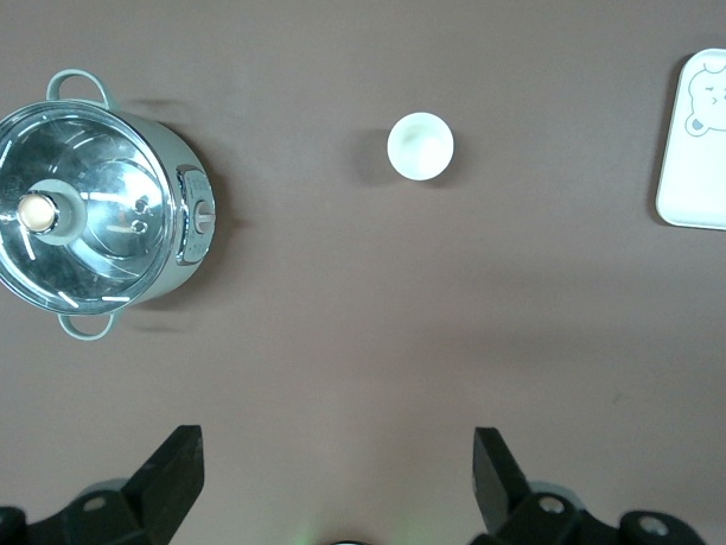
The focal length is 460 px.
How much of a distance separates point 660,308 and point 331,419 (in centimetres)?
49.2

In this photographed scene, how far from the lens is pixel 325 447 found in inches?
27.04

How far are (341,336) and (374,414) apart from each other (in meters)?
0.128

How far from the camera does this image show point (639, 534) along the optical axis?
93 millimetres

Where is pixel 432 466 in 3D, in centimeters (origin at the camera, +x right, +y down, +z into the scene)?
(10.4, 29.0, 68.2)

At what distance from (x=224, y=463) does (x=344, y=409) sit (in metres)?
0.208

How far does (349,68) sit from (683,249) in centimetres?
51.2

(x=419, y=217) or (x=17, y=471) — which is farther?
(x=17, y=471)

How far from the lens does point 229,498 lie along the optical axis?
0.709 meters

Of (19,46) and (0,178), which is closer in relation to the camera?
(0,178)

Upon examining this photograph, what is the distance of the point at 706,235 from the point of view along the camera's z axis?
61.1cm

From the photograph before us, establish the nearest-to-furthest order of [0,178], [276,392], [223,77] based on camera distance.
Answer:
[0,178] → [223,77] → [276,392]

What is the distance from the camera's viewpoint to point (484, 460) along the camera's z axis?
13.5 centimetres

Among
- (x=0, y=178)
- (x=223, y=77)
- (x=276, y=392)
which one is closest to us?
(x=0, y=178)

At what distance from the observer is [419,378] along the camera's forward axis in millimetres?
663

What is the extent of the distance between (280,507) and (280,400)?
177 mm

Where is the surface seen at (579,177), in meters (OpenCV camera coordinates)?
(0.289, -0.126, 0.609)

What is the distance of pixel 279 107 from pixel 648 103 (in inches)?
19.01

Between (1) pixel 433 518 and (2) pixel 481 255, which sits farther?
(1) pixel 433 518

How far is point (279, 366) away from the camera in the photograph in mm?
672

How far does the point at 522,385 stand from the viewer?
65.6 centimetres

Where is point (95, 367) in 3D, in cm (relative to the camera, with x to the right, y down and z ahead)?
(-40.2, 14.3, 68.8)

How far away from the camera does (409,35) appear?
0.595m
